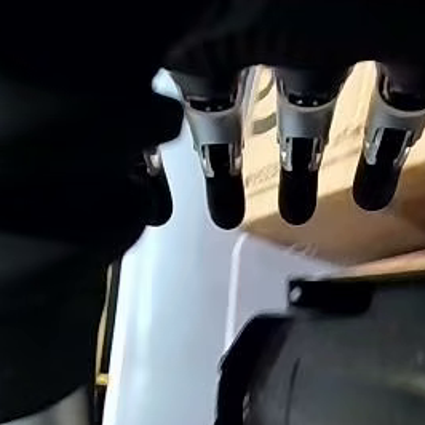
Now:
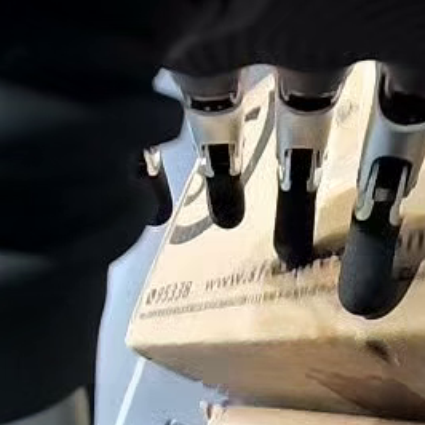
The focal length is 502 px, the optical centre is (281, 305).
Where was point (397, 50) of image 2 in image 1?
on the gripper
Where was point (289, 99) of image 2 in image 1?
on the gripper
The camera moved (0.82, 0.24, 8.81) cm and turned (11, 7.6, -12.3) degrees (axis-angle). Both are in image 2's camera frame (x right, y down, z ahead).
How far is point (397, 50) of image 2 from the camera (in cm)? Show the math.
In image 1: it moves with the camera, so can't triangulate
Depth by eye ≈ 7.5 cm
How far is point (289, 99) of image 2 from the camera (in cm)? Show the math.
In image 1: it moves with the camera, so can't triangulate
Depth by eye ≈ 11.2 cm
